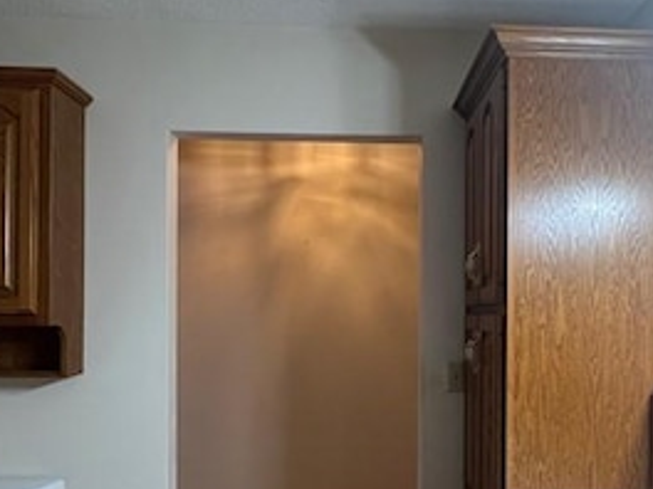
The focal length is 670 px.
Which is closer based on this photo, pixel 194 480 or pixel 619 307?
pixel 619 307

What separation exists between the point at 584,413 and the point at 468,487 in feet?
2.13

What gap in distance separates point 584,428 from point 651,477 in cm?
22

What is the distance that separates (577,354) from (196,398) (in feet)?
8.38

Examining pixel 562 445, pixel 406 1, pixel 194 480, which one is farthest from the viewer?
pixel 194 480

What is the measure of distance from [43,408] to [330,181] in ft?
6.38

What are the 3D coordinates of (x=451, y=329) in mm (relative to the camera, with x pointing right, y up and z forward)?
(460, -316, 2365)

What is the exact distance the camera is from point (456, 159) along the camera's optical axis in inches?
95.6

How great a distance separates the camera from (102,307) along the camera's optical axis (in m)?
2.45

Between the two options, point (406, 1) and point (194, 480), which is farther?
point (194, 480)

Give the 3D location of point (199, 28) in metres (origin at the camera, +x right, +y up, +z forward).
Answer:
(-0.43, 0.74, 2.53)

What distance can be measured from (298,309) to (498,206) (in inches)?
81.8

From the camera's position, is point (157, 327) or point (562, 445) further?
point (157, 327)

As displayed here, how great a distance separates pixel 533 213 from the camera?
1.76 metres

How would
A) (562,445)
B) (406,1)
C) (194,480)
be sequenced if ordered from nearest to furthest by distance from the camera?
(562,445), (406,1), (194,480)

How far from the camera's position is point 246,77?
8.22 feet

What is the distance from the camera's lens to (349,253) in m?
3.77

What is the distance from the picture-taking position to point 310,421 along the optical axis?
3.74 m

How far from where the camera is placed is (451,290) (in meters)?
2.38

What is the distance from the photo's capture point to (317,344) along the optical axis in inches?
148

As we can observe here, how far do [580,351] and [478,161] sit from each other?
2.39ft

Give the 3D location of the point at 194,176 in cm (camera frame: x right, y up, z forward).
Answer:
(-69, 35, 383)

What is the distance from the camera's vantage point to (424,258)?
7.85 feet
